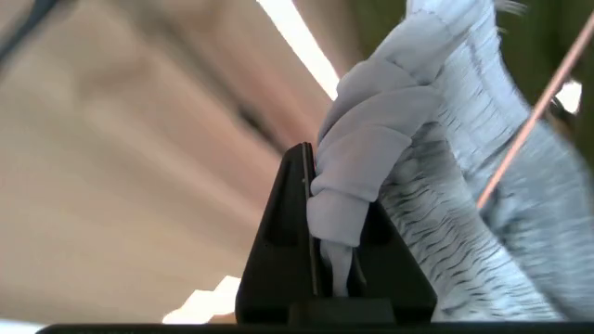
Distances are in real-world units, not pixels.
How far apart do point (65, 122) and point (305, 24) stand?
53.4 cm

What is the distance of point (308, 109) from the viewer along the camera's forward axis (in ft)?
2.575

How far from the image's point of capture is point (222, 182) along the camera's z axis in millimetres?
875

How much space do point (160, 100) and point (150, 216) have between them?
0.382 m

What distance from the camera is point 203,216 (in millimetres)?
961

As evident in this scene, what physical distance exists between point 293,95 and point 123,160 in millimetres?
446

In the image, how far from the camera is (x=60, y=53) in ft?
1.710

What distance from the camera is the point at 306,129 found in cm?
86.9

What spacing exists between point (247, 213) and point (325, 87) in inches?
20.25

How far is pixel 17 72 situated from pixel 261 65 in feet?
1.469

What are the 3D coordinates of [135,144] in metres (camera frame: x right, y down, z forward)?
(-0.372, -0.059, 0.707)

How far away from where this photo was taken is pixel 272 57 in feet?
2.155

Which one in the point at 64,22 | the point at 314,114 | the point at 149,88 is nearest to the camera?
the point at 64,22

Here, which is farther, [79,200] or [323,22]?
[79,200]

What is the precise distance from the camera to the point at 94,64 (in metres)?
0.555

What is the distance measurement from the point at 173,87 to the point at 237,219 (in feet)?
1.674

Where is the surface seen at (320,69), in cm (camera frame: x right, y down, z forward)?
(6.0, -22.4, 67.4)

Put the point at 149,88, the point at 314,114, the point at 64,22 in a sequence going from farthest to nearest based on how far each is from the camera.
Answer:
the point at 314,114 > the point at 149,88 > the point at 64,22

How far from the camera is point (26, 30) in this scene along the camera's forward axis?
0.355m

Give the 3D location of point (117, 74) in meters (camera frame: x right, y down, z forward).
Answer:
(-0.346, -0.186, 0.586)

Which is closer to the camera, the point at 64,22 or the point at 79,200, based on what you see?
the point at 64,22

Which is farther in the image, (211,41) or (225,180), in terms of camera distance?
(225,180)

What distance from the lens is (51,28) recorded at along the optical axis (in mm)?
499
